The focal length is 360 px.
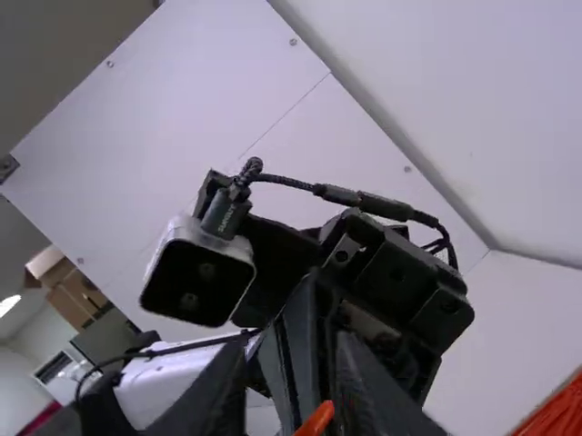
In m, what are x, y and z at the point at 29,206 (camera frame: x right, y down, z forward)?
(-0.623, -0.037, 0.837)

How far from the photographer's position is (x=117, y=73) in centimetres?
82.3

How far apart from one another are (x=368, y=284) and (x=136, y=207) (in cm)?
80.6

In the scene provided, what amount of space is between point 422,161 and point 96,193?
2.604 ft

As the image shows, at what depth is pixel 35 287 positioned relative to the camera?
280.5cm

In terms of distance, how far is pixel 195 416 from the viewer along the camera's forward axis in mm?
57

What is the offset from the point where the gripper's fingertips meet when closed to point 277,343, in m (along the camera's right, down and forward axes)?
(-0.007, 0.016, 0.053)

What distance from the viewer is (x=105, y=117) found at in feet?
2.72

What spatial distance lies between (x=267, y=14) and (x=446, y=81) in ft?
1.51

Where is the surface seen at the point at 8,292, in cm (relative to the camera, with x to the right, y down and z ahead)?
(-221.1, 55.2, 275.1)

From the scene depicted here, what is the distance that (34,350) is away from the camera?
290.0 centimetres

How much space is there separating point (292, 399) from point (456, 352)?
706 mm

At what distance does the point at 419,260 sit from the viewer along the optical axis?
0.15 metres

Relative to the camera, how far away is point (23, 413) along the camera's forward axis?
2.79 meters

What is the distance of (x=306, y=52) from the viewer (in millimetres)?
849

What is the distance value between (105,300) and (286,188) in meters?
2.32

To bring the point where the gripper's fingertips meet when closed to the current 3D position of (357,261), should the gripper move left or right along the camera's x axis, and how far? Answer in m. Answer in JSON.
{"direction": "right", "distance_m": 0.028}

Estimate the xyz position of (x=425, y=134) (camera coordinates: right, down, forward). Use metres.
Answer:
(0.305, -0.200, 0.815)

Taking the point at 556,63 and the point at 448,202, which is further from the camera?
the point at 448,202

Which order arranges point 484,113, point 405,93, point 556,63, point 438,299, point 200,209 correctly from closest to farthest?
point 438,299 → point 200,209 → point 556,63 → point 484,113 → point 405,93

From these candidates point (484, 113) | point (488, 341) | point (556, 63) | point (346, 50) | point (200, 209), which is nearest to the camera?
point (200, 209)

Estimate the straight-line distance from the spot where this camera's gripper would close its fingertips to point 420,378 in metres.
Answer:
0.07

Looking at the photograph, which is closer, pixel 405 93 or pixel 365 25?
pixel 365 25

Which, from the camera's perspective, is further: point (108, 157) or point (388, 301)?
point (108, 157)

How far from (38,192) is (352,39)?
0.80 m

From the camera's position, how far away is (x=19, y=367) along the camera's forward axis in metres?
2.87

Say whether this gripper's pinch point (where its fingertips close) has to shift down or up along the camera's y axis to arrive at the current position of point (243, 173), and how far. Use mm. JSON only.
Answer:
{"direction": "up", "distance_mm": 55}
